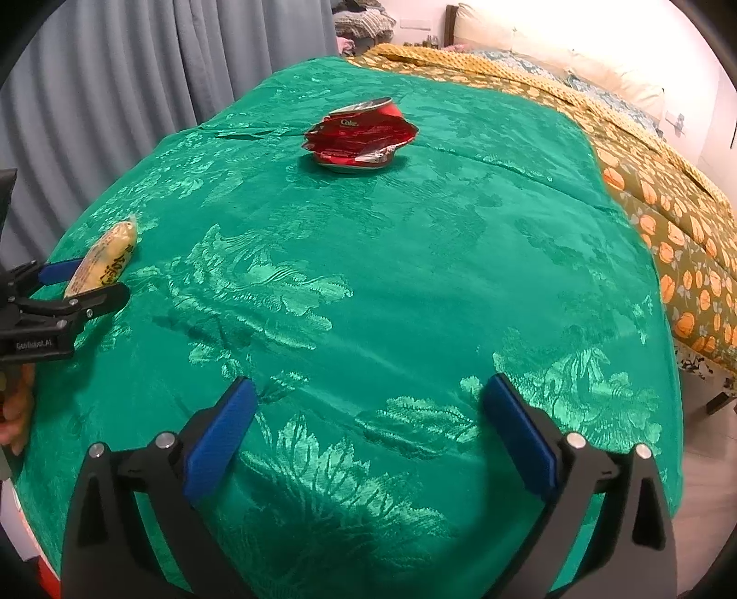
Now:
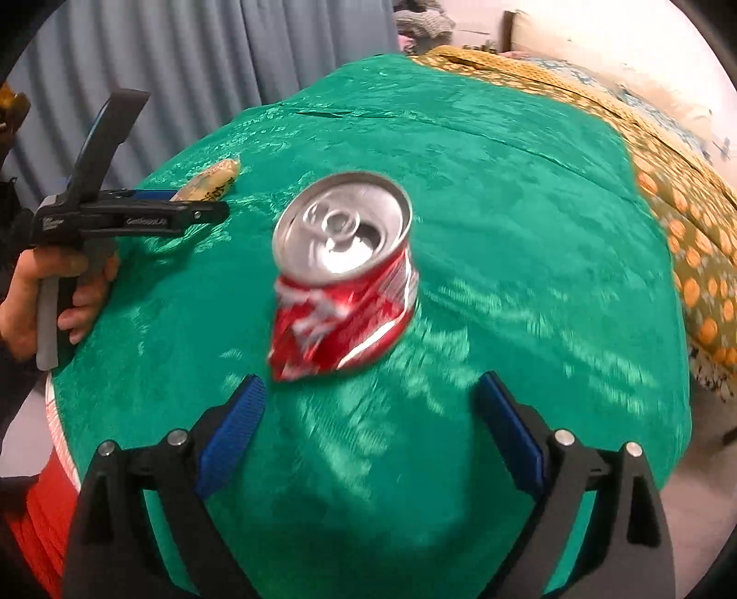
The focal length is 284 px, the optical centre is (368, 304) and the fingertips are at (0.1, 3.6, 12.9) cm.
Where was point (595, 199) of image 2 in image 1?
[569, 217]
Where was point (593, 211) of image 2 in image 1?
[569, 235]
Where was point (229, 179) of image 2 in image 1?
[127, 247]
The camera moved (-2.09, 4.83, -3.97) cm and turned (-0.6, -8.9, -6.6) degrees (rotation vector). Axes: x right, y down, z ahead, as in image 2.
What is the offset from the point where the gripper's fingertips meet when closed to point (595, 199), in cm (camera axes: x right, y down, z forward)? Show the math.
Same point in image 1: (569, 217)
Lens distortion: too large to triangulate
Estimated depth ≈ 19.5 cm
Right of the camera ≈ 22.1 cm
Down from the camera ≈ -10.2 cm
Offset = (right, down, depth) - fingertips = (22.1, -10.2, 19.5) - (0.1, 3.6, 12.9) = (22.0, -13.8, 6.6) cm
Is that point where the fingertips would close? no
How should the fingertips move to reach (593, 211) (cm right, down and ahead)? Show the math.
Same point in image 1: (569, 235)
Lens distortion: too large to triangulate
Estimated depth ≈ 18.4 cm
Right of the camera ≈ 20.1 cm
Down from the camera ≈ -8.4 cm
Offset = (right, down, depth) - fingertips = (20.1, -8.4, 18.4) - (0.1, 3.6, 12.9) = (20.0, -12.0, 5.5) cm
Is that point where the fingertips would close? no
